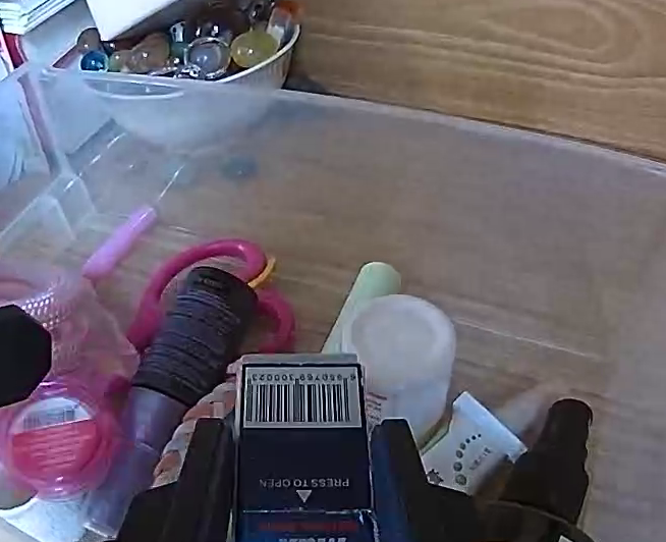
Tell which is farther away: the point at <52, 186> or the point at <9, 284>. the point at <52, 186>
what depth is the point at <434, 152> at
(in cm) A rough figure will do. approximately 19 cm
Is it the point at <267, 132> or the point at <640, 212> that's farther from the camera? the point at <267, 132>
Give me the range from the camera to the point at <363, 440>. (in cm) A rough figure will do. approximately 12 cm
